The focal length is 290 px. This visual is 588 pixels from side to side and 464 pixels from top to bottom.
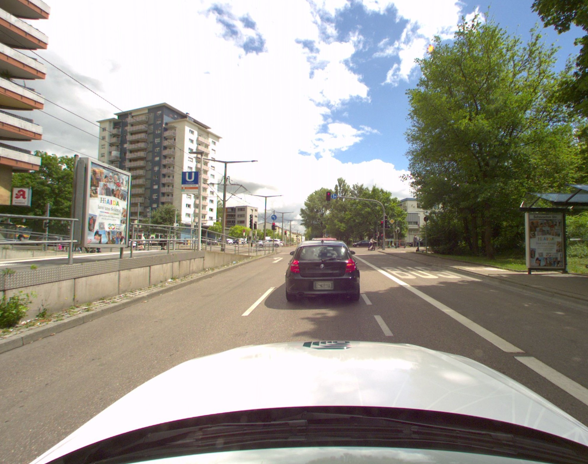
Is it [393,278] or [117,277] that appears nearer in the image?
[117,277]

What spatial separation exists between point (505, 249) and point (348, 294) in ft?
59.5

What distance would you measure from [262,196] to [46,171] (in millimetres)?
29706

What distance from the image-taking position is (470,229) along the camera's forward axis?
20.2m

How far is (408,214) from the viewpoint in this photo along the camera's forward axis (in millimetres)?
60820

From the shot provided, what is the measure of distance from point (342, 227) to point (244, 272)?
178 feet

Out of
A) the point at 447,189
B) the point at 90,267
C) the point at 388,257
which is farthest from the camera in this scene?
the point at 388,257

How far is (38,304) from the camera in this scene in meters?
5.35

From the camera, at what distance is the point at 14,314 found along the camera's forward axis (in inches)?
194

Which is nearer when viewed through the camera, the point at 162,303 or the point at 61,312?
the point at 61,312

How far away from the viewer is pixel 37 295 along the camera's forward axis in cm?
522

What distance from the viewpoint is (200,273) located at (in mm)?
11085

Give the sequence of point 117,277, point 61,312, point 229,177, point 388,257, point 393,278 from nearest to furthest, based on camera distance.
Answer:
point 61,312, point 117,277, point 393,278, point 388,257, point 229,177

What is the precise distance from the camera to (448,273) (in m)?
10.7

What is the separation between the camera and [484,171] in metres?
15.7

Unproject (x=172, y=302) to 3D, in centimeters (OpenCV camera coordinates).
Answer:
(-276, 162, 696)

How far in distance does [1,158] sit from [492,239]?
3852cm

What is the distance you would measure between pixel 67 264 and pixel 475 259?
696 inches

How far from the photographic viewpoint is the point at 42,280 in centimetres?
542

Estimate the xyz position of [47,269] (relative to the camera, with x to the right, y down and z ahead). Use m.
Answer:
(-4.33, 0.66, 5.56)

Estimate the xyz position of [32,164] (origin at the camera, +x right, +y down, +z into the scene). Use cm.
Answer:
(-2247, -584, 2737)

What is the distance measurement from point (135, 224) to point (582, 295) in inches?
430
